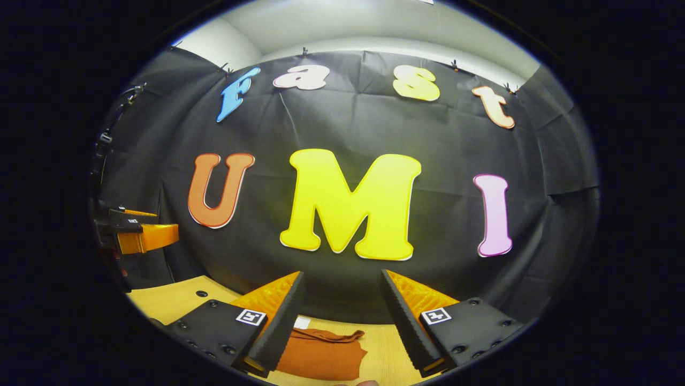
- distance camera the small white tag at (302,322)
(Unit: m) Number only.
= 0.447
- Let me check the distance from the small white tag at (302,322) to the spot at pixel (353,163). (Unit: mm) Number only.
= 649
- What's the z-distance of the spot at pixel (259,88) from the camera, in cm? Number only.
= 60.8
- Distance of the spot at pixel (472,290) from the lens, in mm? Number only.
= 402
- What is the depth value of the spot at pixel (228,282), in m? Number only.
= 0.454
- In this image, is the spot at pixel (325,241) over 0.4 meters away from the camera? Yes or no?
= Yes.
